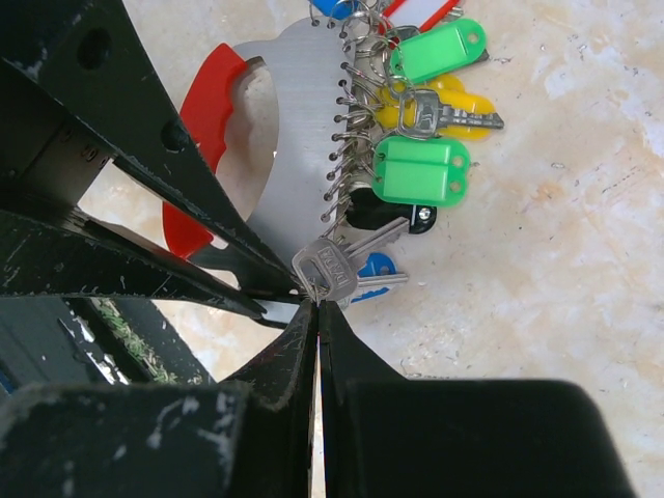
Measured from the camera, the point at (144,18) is 0.220 meters away.
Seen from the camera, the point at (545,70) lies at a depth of 0.204 meters.
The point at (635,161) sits 0.203 meters from the camera.
